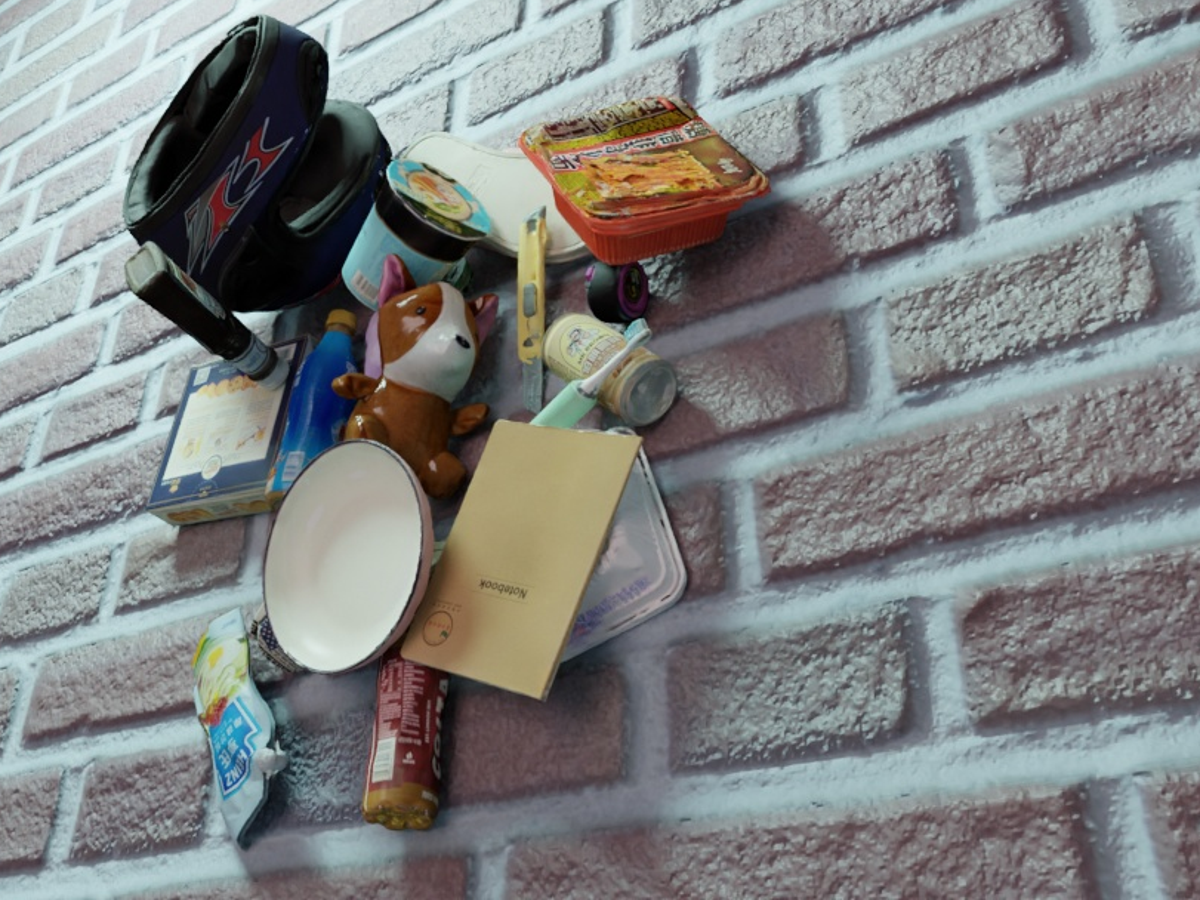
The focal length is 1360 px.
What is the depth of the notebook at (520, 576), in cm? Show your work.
Edge pixels: (566, 429), (470, 680)
True size across the line of sight ≈ 20.4 cm
Size in the image = √((566 − 470)² + (680 − 429)²) = 269 px
Depth = focal length × true size / size in the image = 1360 × 20.4 / 269 = 103.1 cm
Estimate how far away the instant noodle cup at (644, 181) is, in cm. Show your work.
Edge pixels: (520, 139), (768, 190)
True size across the line of sight ≈ 21.5 cm
Size in the image = √((768 − 520)² + (190 − 139)²) = 253 px
Depth = focal length × true size / size in the image = 1360 × 21.5 / 253 = 115.6 cm
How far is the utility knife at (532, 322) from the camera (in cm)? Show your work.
Edge pixels: (535, 210), (529, 411)
True size across the line of sight ≈ 18.0 cm
Size in the image = √((535 − 529)² + (411 − 210)²) = 201 px
Depth = focal length × true size / size in the image = 1360 × 18.0 / 201 = 121.8 cm
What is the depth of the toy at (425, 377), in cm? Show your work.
Edge pixels: (497, 297), (423, 490)
True size across the line of sight ≈ 18.4 cm
Size in the image = √((497 − 423)² + (490 − 297)²) = 207 px
Depth = focal length × true size / size in the image = 1360 × 18.4 / 207 = 120.9 cm
